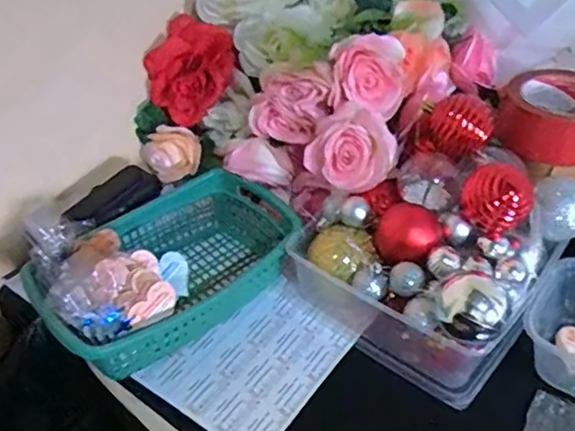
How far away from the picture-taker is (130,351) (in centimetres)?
48.6

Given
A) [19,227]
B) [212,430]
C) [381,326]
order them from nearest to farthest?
[212,430] → [381,326] → [19,227]

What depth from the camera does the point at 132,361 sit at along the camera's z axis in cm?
50.0

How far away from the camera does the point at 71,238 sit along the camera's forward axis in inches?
21.64

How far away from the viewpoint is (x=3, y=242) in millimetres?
605

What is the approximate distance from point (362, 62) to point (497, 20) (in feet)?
0.713

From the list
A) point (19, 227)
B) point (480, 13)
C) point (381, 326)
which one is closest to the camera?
point (381, 326)

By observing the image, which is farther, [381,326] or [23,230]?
[23,230]

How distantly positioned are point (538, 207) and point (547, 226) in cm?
1.9

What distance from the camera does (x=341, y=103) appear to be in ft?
1.829

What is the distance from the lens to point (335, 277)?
20.69 inches

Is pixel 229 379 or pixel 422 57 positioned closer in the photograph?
pixel 229 379

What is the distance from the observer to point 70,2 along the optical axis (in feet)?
2.359

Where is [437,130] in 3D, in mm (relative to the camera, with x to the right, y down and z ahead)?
(137, -77, 544)

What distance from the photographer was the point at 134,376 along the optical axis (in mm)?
513

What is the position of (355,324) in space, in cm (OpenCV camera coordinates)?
(6.4, 10.3, 55.2)

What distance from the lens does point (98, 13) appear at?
799mm

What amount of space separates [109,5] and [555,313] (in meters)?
0.680

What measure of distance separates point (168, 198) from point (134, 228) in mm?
48

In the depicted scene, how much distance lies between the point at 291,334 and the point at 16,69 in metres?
0.359

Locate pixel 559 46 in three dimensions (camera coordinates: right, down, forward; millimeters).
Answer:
(295, -183, 653)

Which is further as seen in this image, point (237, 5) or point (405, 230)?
point (237, 5)

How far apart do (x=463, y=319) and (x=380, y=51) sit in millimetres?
252
